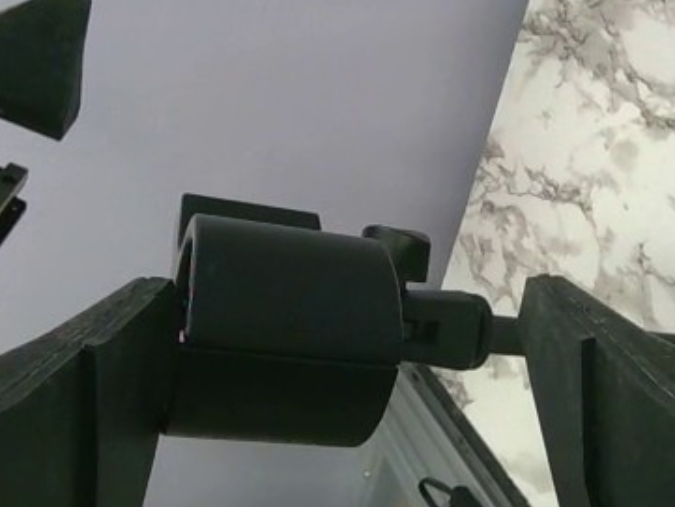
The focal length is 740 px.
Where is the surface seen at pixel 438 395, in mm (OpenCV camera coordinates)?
(100, 139, 729)

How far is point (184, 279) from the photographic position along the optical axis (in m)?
0.14

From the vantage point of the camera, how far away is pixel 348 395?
0.14m

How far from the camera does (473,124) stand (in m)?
0.74

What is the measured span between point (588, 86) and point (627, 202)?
0.364 feet

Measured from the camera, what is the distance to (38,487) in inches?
3.67

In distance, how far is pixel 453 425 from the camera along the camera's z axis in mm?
694

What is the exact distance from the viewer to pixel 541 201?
1.972 ft

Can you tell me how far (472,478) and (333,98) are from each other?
366 millimetres

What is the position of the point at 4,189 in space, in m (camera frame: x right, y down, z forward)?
(-0.141, -0.027, 0.317)

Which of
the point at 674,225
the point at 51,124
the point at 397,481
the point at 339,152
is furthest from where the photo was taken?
the point at 397,481

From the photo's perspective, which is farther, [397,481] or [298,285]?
[397,481]

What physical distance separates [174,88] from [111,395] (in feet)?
1.91

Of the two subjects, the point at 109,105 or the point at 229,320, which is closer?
the point at 229,320

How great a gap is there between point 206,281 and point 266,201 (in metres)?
0.59

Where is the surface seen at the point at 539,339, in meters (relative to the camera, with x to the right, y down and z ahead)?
(0.039, 0.016, 0.140)

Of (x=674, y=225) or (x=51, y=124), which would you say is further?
(x=674, y=225)

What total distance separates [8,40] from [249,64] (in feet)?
1.27

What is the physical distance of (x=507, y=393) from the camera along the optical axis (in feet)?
2.01

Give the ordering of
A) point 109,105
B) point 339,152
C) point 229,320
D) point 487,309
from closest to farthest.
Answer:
1. point 229,320
2. point 487,309
3. point 109,105
4. point 339,152

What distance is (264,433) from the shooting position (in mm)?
139

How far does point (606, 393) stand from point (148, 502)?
0.80 metres

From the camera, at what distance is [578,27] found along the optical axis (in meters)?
0.58
